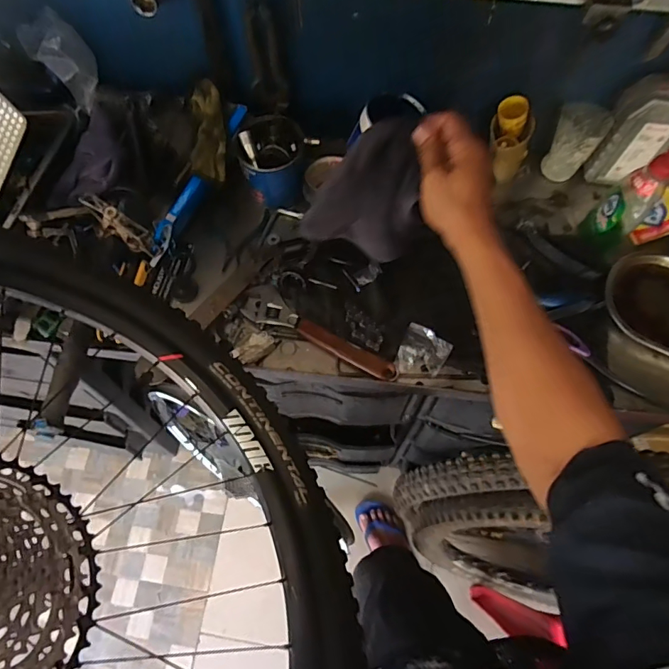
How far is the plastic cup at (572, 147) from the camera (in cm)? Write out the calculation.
Endpoints: (592, 104), (561, 182)
True size ≈ 12.7 cm
Size in pixels = √((592 − 561)² + (182 − 104)²) = 84 px
Focal length ≈ 460 px
Distance from the camera = focal length × true size / size in pixels = 460 × 12.7 / 84 = 69.5 cm
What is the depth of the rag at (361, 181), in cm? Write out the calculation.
Endpoints: (381, 120), (381, 263)
True size ≈ 15.7 cm
Size in pixels = 263 − 120 = 143 px
Distance from the camera = focal length × true size / size in pixels = 460 × 15.7 / 143 = 50.5 cm
